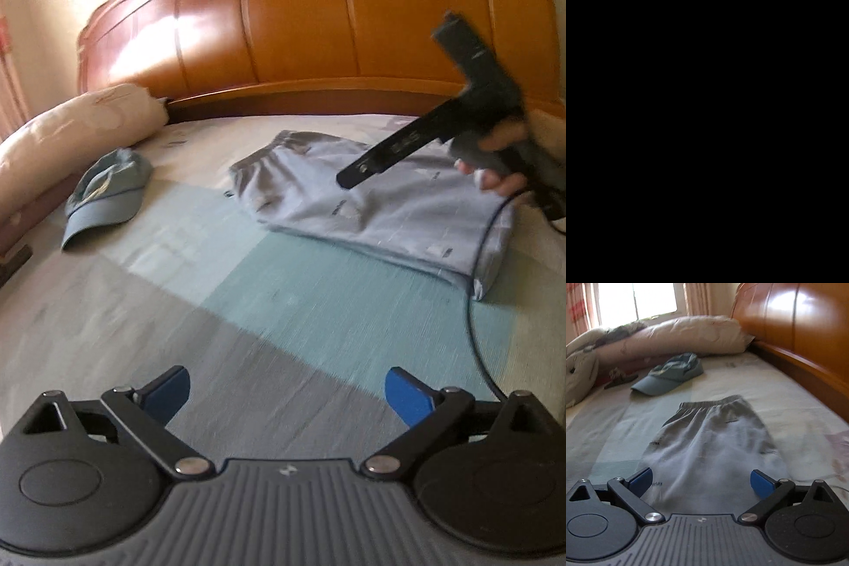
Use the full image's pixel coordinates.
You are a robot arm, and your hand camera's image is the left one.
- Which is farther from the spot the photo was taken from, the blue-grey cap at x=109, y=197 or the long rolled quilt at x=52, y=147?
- the long rolled quilt
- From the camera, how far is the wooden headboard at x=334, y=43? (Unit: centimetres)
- 50.1 centimetres
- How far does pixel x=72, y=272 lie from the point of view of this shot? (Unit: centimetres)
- 37.7 centimetres
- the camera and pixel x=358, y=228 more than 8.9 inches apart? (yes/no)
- yes
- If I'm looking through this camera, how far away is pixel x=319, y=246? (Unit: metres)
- 0.297 metres
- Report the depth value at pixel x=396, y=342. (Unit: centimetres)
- 20.8 centimetres
